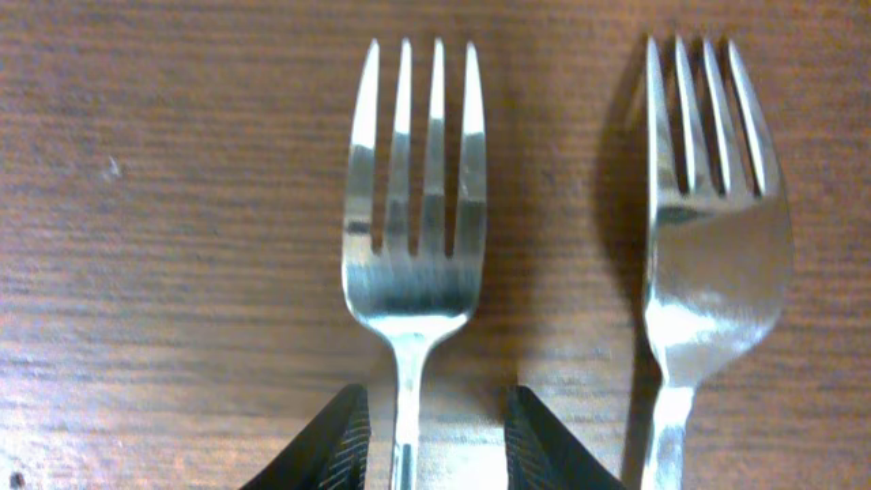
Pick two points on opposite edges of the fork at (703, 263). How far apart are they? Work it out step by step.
True span: about 2.6 cm
Endpoints: (647, 263), (791, 265)
Apparent span = sqrt((791 - 647)^2 + (265 - 263)^2) = 144 px
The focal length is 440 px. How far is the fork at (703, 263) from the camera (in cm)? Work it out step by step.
Depth = focal length * true span / apparent span = 440 * 2.6 / 144 = 7.9 cm
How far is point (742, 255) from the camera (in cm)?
7.8
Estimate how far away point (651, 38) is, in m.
0.088
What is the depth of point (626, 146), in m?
0.092
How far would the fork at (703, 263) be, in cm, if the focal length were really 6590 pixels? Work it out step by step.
Depth = focal length * true span / apparent span = 6590 * 2.6 / 144 = 119.0 cm
